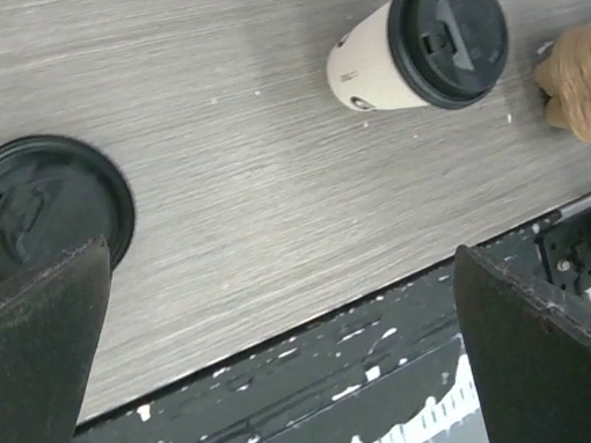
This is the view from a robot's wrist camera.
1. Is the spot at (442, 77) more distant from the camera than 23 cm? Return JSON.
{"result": true}
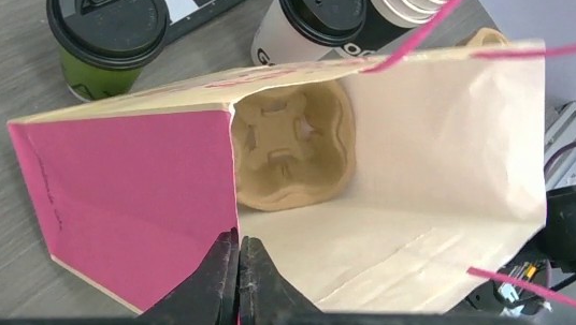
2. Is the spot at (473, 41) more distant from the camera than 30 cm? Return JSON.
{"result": true}
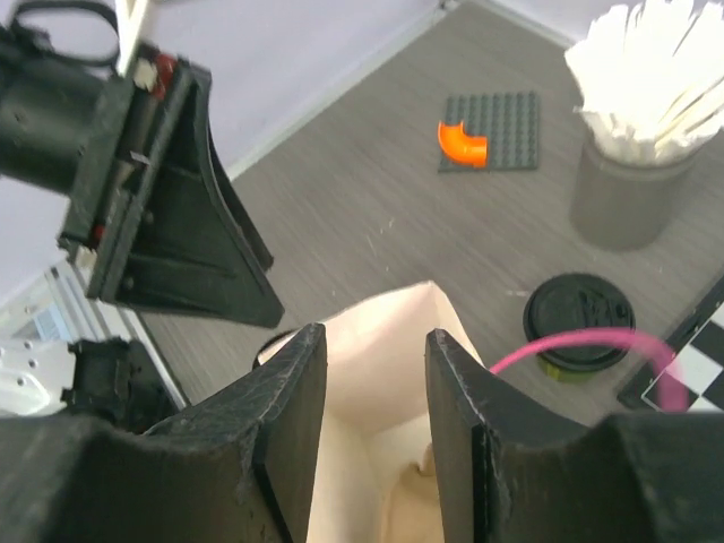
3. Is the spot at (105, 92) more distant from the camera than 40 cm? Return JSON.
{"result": false}
